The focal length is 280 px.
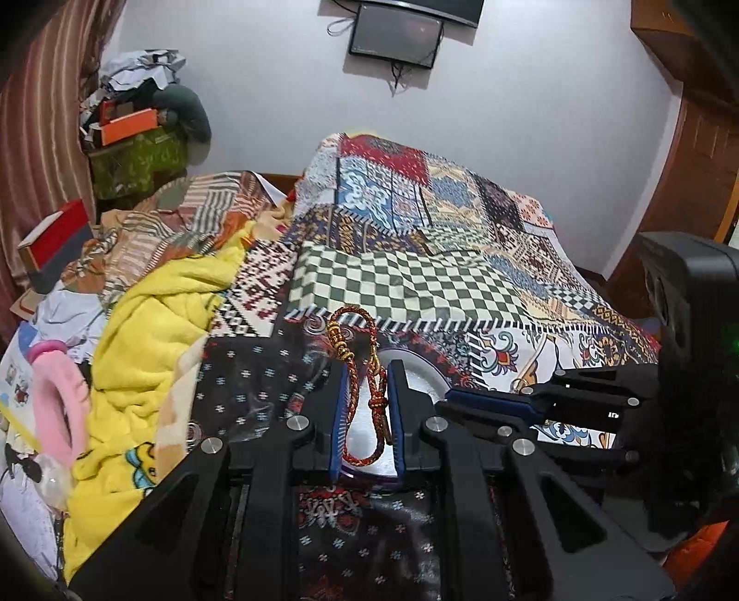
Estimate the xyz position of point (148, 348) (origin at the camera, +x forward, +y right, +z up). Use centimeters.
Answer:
(23.2, -23.8, -5.4)

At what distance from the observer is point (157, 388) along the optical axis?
0.222 m

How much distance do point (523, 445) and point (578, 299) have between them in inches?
18.89

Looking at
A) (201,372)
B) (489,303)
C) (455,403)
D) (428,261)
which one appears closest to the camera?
(455,403)

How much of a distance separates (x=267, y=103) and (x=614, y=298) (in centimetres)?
269.4

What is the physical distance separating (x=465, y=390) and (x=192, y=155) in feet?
5.820

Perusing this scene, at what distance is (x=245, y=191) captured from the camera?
806 mm

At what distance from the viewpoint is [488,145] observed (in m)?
1.290

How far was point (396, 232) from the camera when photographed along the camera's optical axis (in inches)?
21.06

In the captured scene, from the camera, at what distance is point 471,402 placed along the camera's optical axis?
5.51 inches

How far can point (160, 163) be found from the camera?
97.0 centimetres

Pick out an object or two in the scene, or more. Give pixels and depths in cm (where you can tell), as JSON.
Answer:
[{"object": "yellow blanket", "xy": [152, 333], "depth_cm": 24.3}, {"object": "red-and-gold braided bracelet", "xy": [357, 384]}]

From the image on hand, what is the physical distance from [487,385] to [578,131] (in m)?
1.806

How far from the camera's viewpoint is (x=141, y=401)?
208mm

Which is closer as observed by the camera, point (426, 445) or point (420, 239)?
point (426, 445)

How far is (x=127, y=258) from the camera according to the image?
1.486 feet

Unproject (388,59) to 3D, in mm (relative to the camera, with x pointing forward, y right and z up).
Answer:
(954, 83, 1088)

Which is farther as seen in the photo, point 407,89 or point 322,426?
point 407,89
